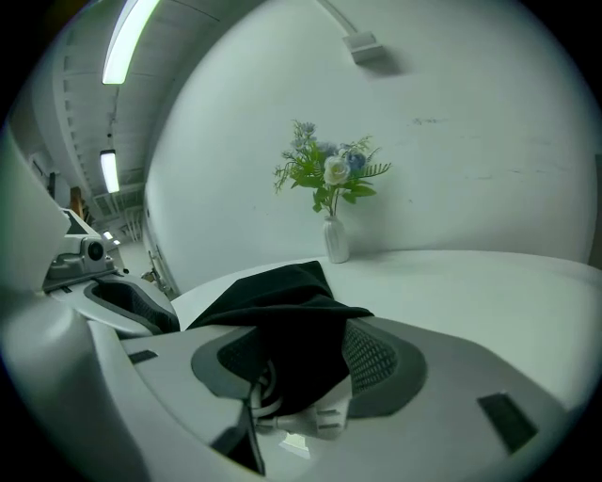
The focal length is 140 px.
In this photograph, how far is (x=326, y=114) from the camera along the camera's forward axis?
312 millimetres

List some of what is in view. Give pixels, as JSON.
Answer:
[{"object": "white plug", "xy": [305, 414]}, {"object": "coiled cord", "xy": [263, 384]}]

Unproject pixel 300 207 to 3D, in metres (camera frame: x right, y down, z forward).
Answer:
(-0.010, -0.114, 0.442)

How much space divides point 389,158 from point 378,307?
1.097 feet

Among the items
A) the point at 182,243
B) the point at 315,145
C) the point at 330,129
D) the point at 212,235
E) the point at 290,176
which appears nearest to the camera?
the point at 315,145

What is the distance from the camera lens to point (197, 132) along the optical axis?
22.93 inches

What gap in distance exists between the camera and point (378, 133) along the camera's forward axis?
277mm

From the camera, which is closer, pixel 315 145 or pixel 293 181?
pixel 315 145

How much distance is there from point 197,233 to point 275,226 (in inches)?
28.77

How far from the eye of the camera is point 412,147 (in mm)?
252

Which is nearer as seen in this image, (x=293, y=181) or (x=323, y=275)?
(x=293, y=181)

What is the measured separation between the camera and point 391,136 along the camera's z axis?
0.873 ft

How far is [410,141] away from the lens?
0.249m

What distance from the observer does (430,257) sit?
0.267m

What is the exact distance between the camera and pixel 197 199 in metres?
0.736

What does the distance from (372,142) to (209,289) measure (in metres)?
0.660

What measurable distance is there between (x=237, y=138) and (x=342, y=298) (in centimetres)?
66.6

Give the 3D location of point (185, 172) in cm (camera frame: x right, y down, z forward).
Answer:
(-79.7, -47.9, 73.9)
